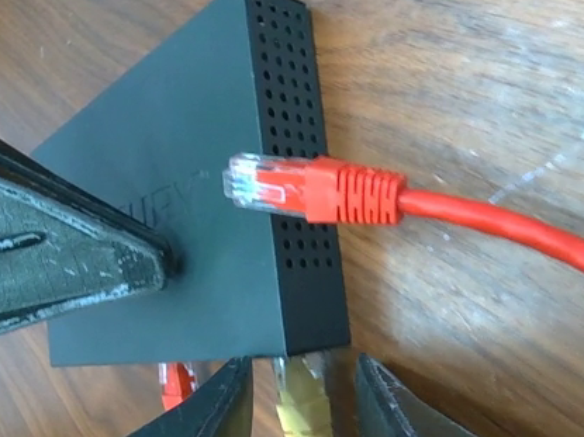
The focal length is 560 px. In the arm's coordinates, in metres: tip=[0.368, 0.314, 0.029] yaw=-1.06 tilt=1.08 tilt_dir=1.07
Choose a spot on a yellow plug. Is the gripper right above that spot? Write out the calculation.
Yellow plug: at (304, 425)
Spot straight below the gripper: (302, 366)
Gap right in the picture ≈ -0.001 m
Gap up in the picture ≈ -0.016 m
Picture right, in the arm's axes = (cos(yaw), sin(yaw)) = (cos(-1.06), sin(-1.06)) = (0.489, -0.872)
Picture up, in the arm's axes = (-sin(yaw), cos(yaw)) = (0.872, 0.489)
Move = gap right × picture right + gap up × picture up = -0.001 × (0.489, -0.872) + (-0.016) × (0.872, 0.489) = (-0.014, -0.007) m
New position = tip + move = (0.368, 0.314) + (-0.014, -0.007) = (0.354, 0.307) m
Distance to move = √((-0.014)² + (-0.007)²) = 0.016 m
Lined up (within 0.02 m)? 0.016 < 0.02, so yes
